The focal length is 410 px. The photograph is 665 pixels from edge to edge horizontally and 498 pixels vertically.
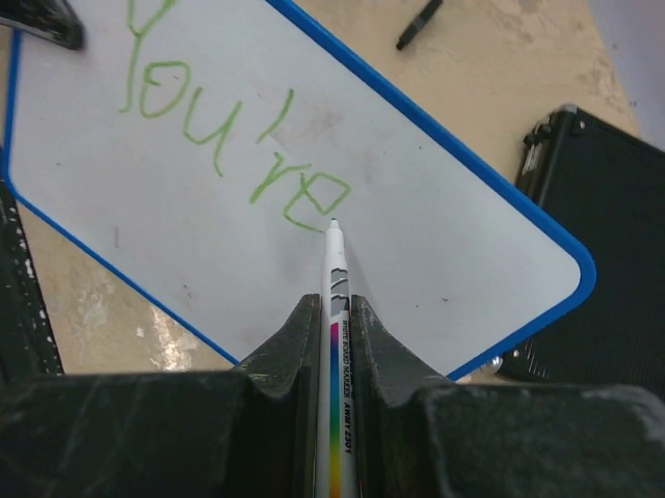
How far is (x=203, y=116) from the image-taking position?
19.3cm

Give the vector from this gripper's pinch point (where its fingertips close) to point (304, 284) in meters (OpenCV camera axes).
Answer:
(-0.018, -0.002, 0.073)

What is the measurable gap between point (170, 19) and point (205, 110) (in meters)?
0.039

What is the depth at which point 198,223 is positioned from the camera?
22.5 centimetres

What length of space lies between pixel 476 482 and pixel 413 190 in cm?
15.9

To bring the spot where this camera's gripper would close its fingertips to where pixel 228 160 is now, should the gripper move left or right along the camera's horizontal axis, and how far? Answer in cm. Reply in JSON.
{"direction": "left", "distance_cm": 5.4}

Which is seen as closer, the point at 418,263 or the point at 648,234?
the point at 418,263

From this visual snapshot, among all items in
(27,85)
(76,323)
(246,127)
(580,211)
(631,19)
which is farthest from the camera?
(631,19)

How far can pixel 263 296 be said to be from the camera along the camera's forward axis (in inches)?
9.24

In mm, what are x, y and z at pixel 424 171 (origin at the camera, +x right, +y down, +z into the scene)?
(36, -36, 175)

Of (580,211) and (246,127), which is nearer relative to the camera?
(246,127)

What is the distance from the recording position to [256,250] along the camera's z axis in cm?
22.1

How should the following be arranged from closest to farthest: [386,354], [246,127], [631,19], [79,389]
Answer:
[79,389]
[386,354]
[246,127]
[631,19]

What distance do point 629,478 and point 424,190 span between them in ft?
0.513

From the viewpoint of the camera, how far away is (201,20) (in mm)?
172

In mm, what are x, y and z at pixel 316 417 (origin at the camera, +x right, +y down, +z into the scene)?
(-6, 39, 98)

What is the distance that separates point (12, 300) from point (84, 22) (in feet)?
0.953

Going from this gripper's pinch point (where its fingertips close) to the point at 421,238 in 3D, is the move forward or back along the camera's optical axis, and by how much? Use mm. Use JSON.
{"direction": "forward", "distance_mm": 39}

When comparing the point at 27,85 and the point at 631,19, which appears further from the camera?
the point at 631,19

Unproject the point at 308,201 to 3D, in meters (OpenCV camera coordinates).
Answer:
(-0.016, -0.026, 0.198)

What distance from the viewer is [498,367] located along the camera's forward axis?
37.5 centimetres

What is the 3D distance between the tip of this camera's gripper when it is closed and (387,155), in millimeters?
70

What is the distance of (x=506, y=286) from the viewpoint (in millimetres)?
188

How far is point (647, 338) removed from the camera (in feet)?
1.335

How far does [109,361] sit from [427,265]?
0.326 metres

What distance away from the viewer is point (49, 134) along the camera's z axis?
0.744 feet

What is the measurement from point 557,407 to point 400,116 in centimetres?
15.2
